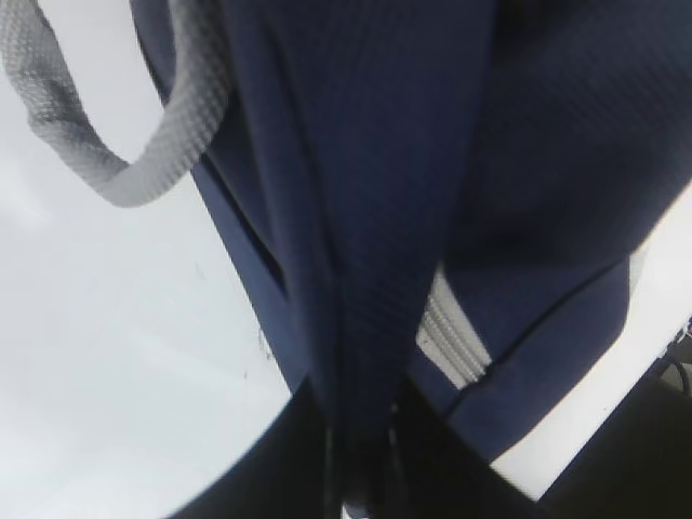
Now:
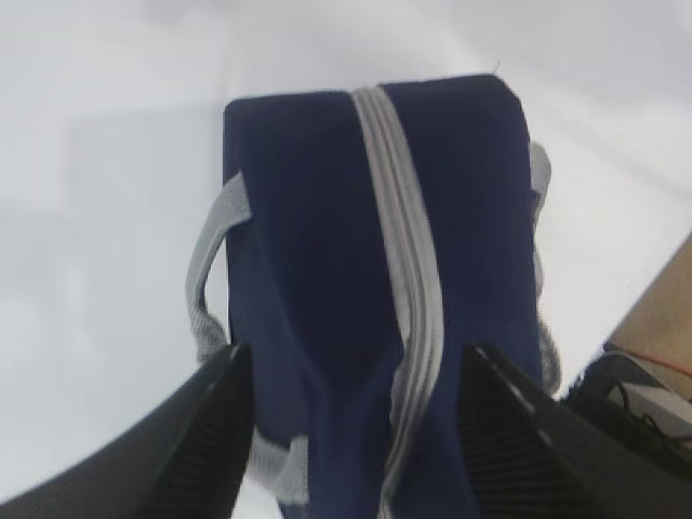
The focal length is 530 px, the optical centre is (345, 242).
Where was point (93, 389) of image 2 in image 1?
[34, 288]
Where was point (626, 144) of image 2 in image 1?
out of view
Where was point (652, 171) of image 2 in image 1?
out of view
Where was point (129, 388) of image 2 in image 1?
[79, 288]
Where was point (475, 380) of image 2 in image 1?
on the gripper
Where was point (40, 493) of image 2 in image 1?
on the gripper
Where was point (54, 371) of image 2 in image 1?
out of view
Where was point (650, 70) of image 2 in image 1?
out of view
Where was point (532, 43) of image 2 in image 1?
out of view
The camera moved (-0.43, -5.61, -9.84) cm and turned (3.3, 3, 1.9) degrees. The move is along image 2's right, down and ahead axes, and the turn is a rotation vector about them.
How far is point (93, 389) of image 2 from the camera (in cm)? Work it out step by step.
Match in image 1: (34, 288)
Lens distortion: small
With the camera's turn undone = (34, 288) rotated by (-3.3, -3, -1.9) degrees = (-5, 332)
Parallax in x = -5 - 93 = -98 px
Pixels from centre = -5 - 345 = -350 px
Depth = (focal length * move right - pixels from centre * move ahead) / parallax = (530 * (-0.43) - (-350) * (-9.84)) / (-98) = (-227.9 - 3444) / (-98) = -3671.9 / (-98) = 37.5 cm
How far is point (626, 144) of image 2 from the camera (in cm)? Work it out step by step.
Match in image 1: out of view, so can't triangulate
Depth by eye: about 41.1 cm
